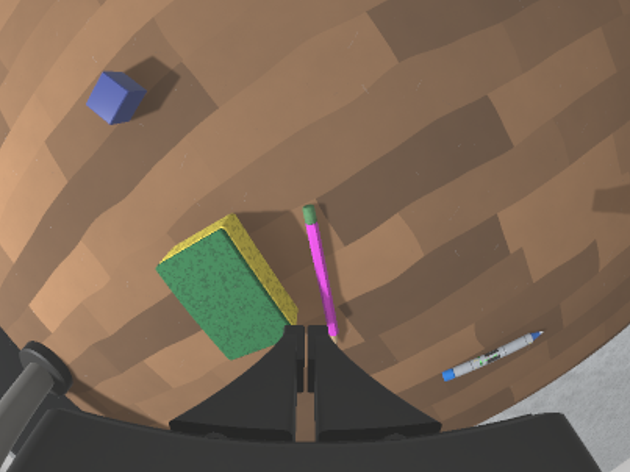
- Work out whether the block @ (116, 97) or point (427, 171) is the more distant one.
a: the block @ (116, 97) b: point (427, 171)
- b: point (427, 171)
- What distance separates point (501, 225) from the camera?
a: 25.3 centimeters b: 44.8 centimeters
- a: 25.3 centimeters
- Next, the distance between the marker @ (490, 357) and the sponge @ (229, 288).
a: 27.0 centimeters b: 8.5 centimeters c: 15.1 centimeters d: 48.1 centimeters
- a: 27.0 centimeters
- Depth-wise, the sponge @ (229, 288) or the marker @ (490, 357): which comes first?
a: the marker b: the sponge
- b: the sponge
